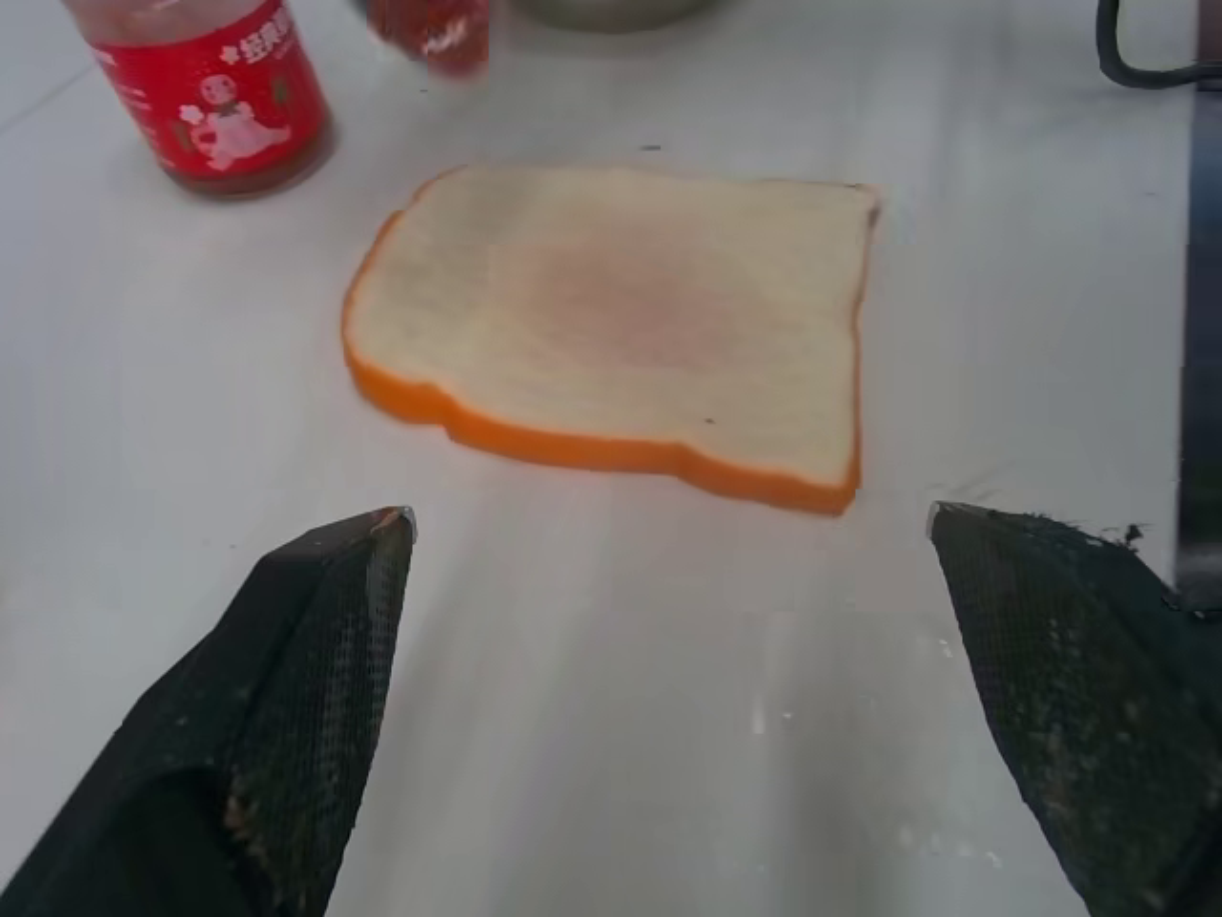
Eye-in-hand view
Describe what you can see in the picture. Between and beyond your two dark, textured gripper fingers, a slice of white bread with an orange-brown crust lies on a whitish surface, with a red-labelled jar at the upper left and other partly visible items along the top and right edges.
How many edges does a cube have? A cube has twelve edges.
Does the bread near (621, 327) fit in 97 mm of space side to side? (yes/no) no
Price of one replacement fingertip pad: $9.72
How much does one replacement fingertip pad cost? $9.72
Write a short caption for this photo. A slice of bread lies on a pale table in front of two dark gripper fingers.
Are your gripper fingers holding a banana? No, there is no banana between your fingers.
